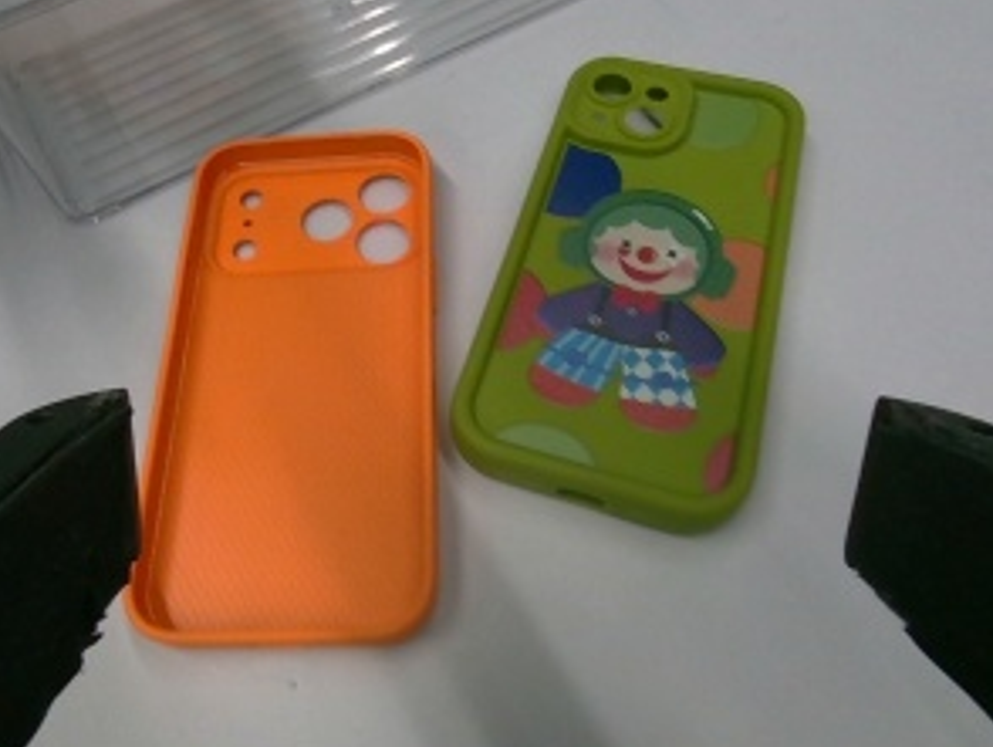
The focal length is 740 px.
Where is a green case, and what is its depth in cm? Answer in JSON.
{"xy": [609, 400], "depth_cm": 18.7}
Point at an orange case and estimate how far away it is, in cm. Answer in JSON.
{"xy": [285, 515], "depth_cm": 18.9}
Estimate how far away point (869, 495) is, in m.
0.08
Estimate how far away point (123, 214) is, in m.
0.25
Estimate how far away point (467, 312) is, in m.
0.22
